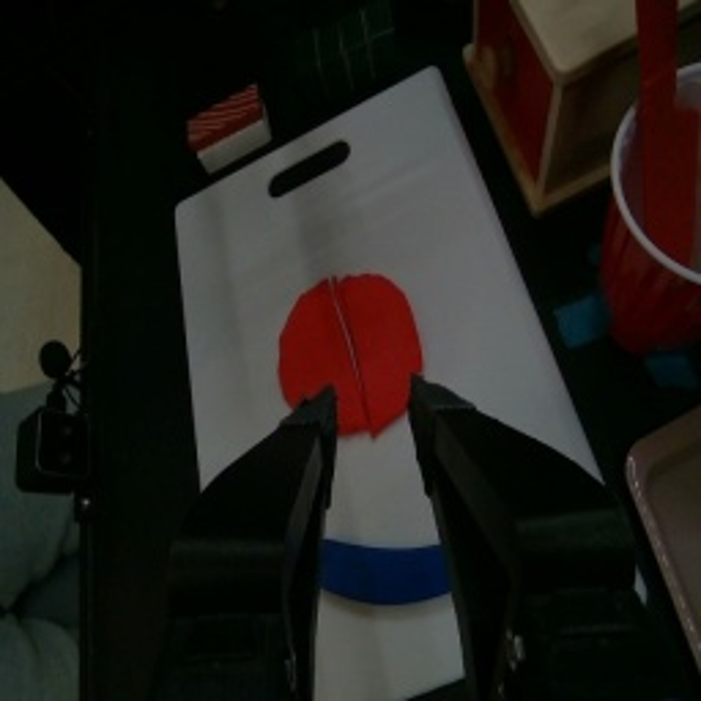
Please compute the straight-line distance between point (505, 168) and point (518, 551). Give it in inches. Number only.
13.5

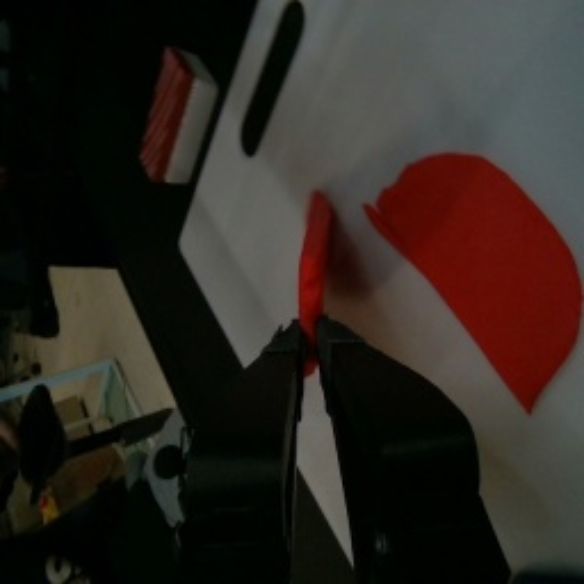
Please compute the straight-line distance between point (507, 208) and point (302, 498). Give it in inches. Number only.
8.0

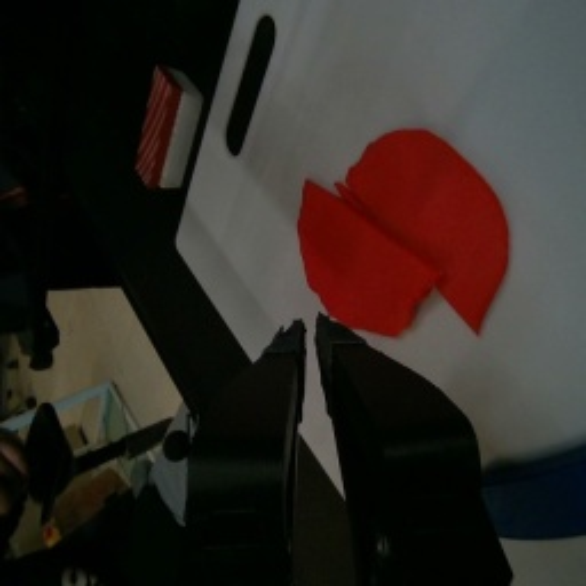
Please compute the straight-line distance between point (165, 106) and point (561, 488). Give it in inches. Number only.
13.4

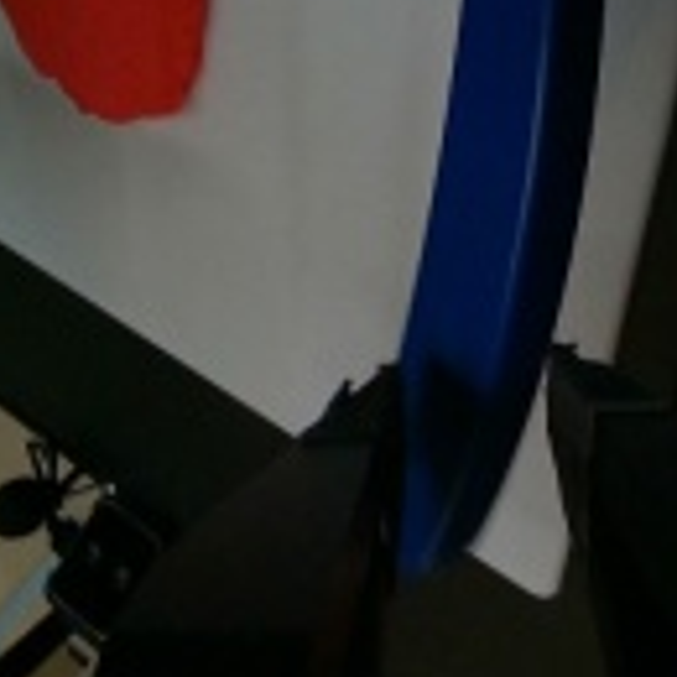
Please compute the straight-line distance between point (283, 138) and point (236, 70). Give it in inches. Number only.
0.8

